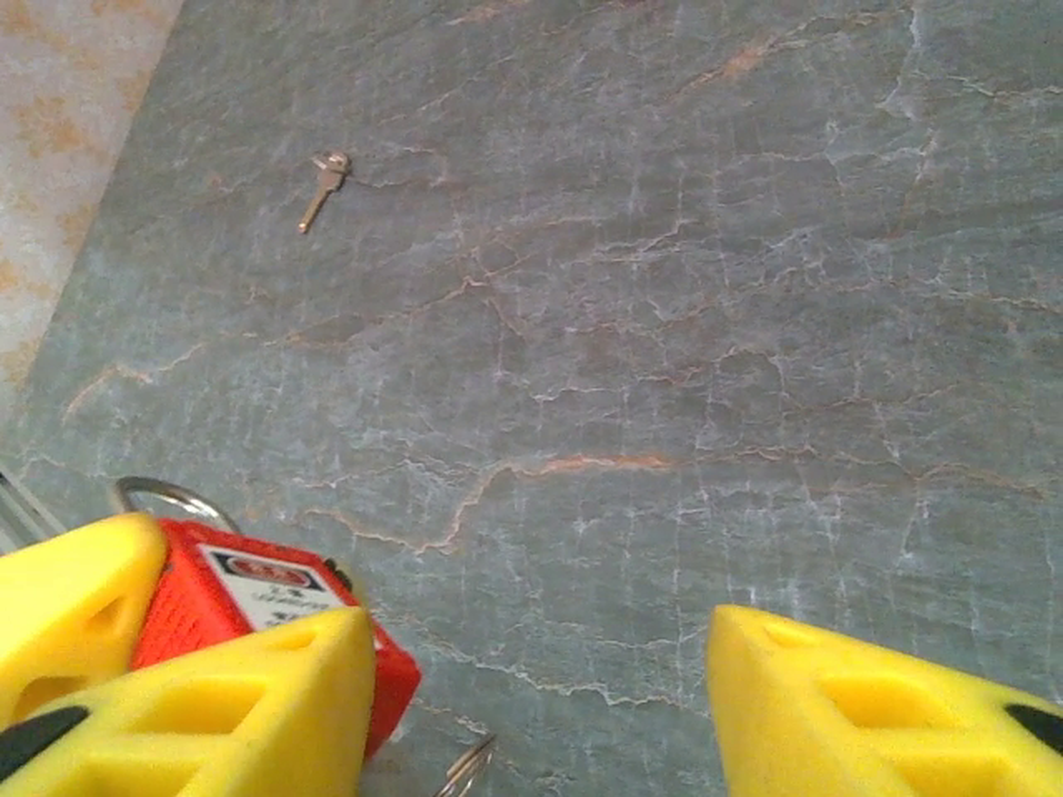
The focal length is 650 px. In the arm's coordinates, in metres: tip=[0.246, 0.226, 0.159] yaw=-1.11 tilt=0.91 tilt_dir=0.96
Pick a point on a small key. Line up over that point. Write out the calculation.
Small key: pixel (334, 166)
Spot straight below the gripper: (774, 616)
Gap right in the image ≈ -0.217 m
Gap up in the image ≈ 0.248 m
Image right, in the arm's axes = (cos(yaw), sin(yaw)) = (cos(-1.11), sin(-1.11)) = (0.445, -0.896)
Image up, in the arm's axes = (-sin(yaw), cos(yaw)) = (0.896, 0.445)
Move = gap right · image right + gap up · image up = -0.217 · (0.445, -0.896) + 0.248 · (0.896, 0.445) = (0.126, 0.305) m
Target = tip + move = (0.246, 0.226) + (0.126, 0.305) = (0.372, 0.531) m
Length of the move = √(0.126² + 0.305²) = 0.330 m
Lined up before moving (within 0.02 m)? 0.330 ≥ 0.02, so no
